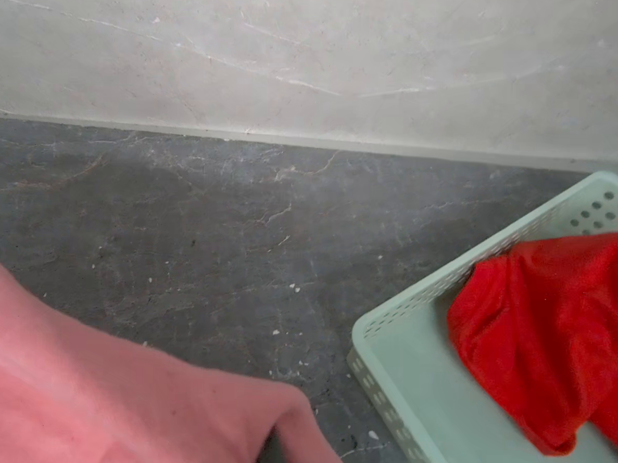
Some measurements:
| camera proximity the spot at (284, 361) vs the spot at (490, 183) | the spot at (284, 361) |
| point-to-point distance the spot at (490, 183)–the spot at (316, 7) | 31.0 cm |
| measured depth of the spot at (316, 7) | 40.0 cm |
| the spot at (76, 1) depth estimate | 38.2 cm |
